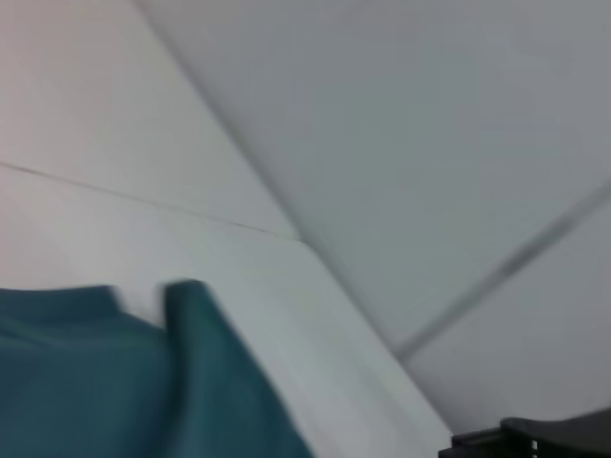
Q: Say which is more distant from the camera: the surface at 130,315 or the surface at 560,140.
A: surface at 560,140
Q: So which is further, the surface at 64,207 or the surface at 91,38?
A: surface at 91,38
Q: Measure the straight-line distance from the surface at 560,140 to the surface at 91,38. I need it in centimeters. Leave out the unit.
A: 51.6
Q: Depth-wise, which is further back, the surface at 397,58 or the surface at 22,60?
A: surface at 397,58
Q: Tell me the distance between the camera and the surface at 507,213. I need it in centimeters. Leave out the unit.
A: 85.2
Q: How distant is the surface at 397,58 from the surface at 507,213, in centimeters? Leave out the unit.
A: 22.9
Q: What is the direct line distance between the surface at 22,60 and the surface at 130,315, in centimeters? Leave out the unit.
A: 28.7
